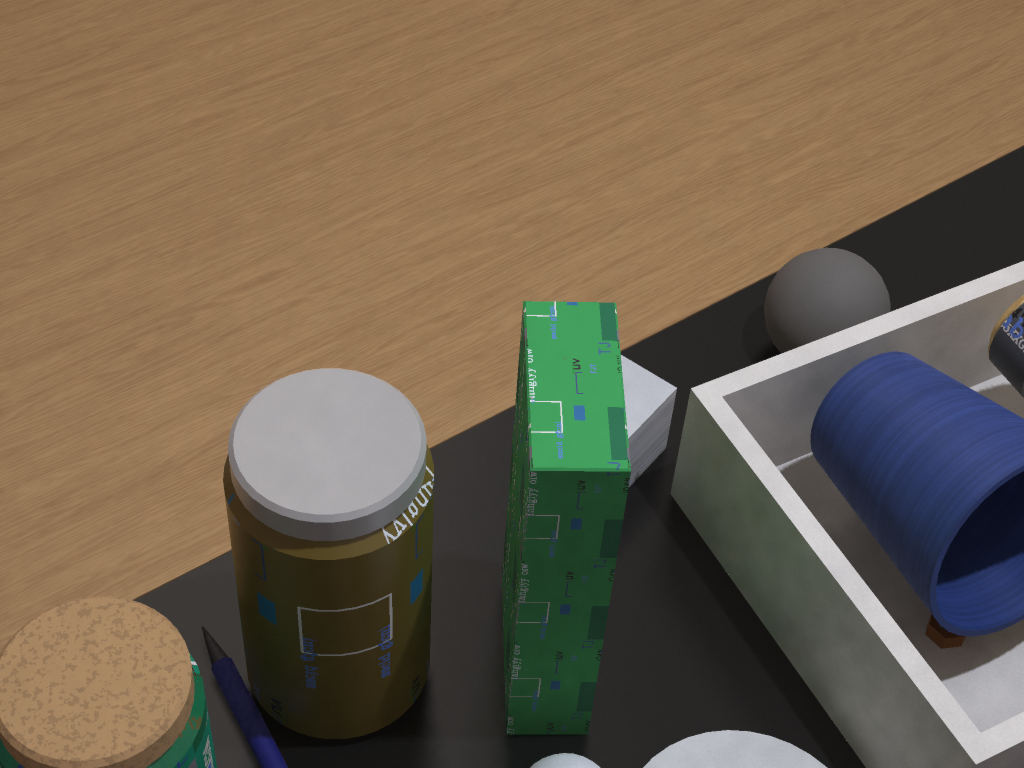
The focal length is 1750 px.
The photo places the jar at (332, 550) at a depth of 61.5cm.
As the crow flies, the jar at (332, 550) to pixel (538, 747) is 15.7cm.
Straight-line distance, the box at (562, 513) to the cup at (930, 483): 17.0cm.
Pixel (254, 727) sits 70.9cm from the camera.
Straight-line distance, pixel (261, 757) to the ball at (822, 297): 33.2cm.
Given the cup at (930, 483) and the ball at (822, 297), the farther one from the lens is the ball.
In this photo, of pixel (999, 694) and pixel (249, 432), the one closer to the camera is pixel (249, 432).
